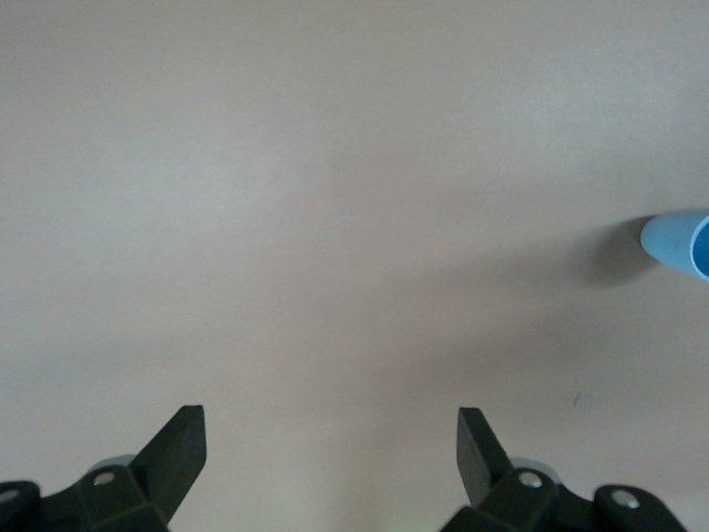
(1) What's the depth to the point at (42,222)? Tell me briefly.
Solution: The depth is 557 mm.
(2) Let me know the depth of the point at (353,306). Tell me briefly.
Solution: It's about 569 mm away.
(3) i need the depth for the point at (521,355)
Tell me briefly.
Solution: 576 mm from the camera.
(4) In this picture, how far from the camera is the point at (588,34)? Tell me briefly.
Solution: Close to 501 mm.
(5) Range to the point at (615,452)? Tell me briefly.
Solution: Roughly 600 mm from the viewpoint.
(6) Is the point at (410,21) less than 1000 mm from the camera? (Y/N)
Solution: Y.
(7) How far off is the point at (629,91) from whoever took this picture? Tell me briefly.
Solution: 511 mm, roughly.
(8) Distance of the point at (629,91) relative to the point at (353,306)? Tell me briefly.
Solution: Best guess: 427 mm.
